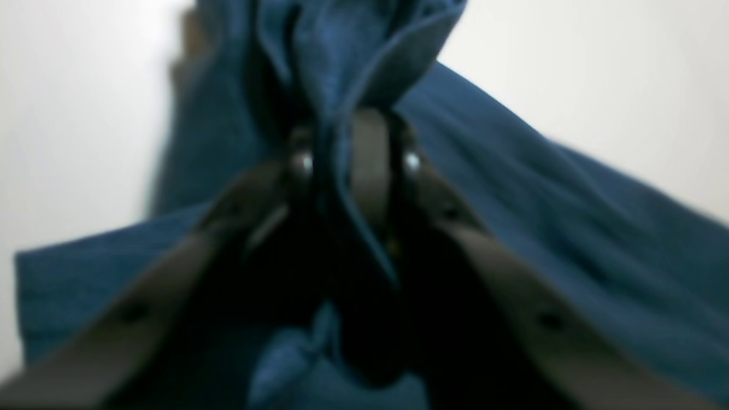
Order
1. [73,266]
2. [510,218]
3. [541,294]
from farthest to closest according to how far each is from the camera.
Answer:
[510,218] > [73,266] > [541,294]

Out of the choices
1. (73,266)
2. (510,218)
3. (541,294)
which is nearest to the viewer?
(541,294)

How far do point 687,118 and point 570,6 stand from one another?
3.75 inches

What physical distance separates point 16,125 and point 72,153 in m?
0.02

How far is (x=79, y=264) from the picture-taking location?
0.468 ft

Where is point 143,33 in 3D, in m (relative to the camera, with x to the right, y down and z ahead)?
(-0.082, -0.063, 0.162)

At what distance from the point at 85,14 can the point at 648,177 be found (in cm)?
26.8

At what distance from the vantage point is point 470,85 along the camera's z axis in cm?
20.3

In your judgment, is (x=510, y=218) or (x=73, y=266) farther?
(x=510, y=218)

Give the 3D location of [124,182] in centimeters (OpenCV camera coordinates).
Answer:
(-8.3, -0.8, 15.6)

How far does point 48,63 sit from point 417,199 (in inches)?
5.56

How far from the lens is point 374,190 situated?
0.10 meters

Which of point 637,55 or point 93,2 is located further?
point 637,55

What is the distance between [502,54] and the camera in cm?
22.1

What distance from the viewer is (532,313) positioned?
65 mm

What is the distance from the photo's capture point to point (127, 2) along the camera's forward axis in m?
0.16

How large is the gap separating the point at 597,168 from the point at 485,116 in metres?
0.07

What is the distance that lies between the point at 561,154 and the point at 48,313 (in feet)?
0.69

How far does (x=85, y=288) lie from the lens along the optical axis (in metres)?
0.14

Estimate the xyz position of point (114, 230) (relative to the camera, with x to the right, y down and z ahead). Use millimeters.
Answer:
(-83, 8, 150)

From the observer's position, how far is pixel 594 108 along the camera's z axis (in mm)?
239

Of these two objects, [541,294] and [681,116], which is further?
[681,116]

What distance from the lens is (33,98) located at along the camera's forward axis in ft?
0.49
